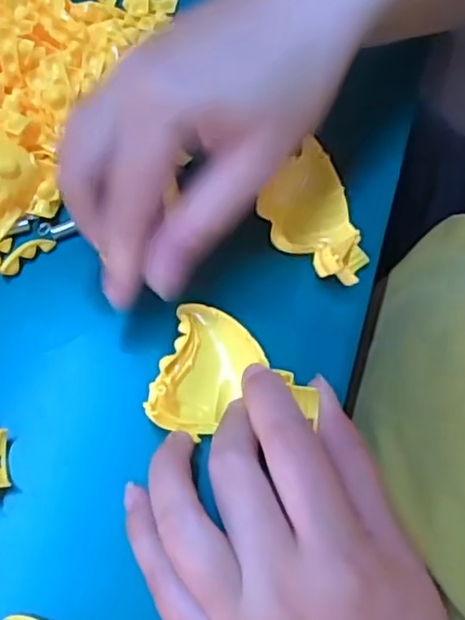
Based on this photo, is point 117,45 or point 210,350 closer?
point 210,350

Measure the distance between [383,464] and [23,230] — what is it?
20.9 centimetres

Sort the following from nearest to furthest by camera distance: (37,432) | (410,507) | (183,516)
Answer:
(183,516), (37,432), (410,507)

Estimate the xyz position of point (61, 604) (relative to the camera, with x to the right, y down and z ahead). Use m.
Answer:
(-0.069, 0.115, 0.251)

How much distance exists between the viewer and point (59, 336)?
0.295 metres

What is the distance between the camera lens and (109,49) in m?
0.318

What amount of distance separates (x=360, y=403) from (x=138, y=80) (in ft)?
0.725

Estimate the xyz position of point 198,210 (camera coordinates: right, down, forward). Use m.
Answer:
(-0.014, -0.038, 0.237)

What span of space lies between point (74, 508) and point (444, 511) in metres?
0.160

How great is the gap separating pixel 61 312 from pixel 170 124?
120 mm

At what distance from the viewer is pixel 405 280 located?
1.477ft

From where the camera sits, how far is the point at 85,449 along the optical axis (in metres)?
0.285

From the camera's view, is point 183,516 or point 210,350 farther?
point 210,350

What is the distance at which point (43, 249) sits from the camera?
294mm

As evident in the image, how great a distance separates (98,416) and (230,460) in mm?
87

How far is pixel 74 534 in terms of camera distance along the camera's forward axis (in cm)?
26.8

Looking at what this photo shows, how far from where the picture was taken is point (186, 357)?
0.905 feet

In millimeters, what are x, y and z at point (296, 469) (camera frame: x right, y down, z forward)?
(20, 53, 224)

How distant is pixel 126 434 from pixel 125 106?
0.152m

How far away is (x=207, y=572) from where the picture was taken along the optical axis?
214 mm

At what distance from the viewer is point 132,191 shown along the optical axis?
23.0 centimetres

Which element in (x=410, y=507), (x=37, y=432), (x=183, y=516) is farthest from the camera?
(x=410, y=507)
